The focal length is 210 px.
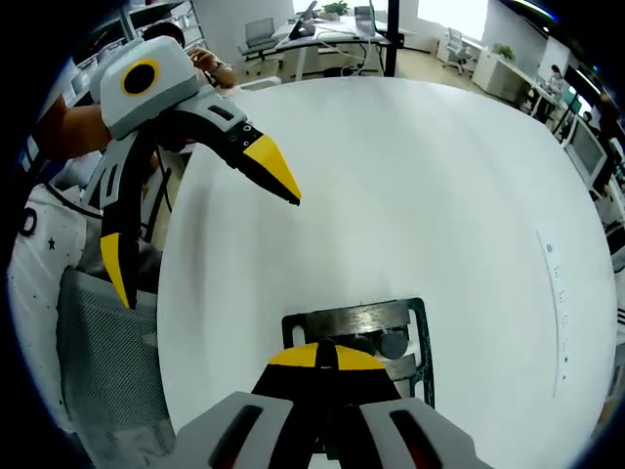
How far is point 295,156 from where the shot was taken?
27.4 centimetres

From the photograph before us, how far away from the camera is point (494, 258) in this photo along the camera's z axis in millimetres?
195

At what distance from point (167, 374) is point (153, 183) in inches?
66.65

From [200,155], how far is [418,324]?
0.421m

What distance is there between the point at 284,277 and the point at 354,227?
0.303 feet

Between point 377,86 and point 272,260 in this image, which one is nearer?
point 272,260

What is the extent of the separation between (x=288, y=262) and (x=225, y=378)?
0.149 metres

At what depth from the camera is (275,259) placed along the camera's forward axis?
0.717 feet

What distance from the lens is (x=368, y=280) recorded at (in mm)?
202

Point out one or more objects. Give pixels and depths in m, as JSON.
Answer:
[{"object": "vise", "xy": [355, 321], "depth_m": 0.146}, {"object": "grey stopper", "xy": [393, 344], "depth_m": 0.119}]

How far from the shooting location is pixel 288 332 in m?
0.184

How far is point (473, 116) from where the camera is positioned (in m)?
0.306

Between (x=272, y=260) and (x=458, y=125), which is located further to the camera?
(x=458, y=125)

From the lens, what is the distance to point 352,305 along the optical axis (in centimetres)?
19.4

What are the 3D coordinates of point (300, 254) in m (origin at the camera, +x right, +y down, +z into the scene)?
(-0.024, 0.007, 0.219)

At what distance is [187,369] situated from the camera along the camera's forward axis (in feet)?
0.577

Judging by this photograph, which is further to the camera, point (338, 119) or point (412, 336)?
point (338, 119)

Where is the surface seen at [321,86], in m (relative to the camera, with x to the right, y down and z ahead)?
(-0.002, -0.363, 0.363)
